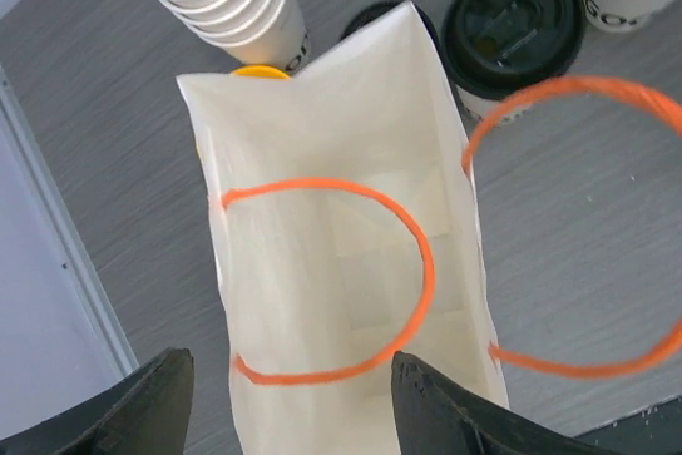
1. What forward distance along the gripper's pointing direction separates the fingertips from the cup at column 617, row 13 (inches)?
12.6
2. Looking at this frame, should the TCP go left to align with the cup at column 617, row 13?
no
